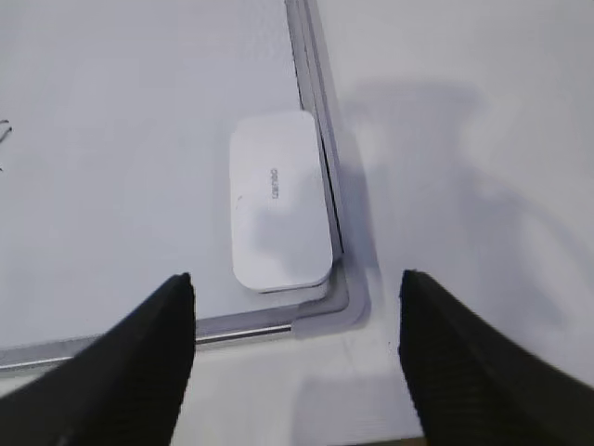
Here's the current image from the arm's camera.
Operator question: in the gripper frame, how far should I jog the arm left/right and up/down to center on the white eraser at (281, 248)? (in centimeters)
left 0.5, down 5.7
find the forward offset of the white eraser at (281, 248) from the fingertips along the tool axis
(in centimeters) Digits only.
12.8
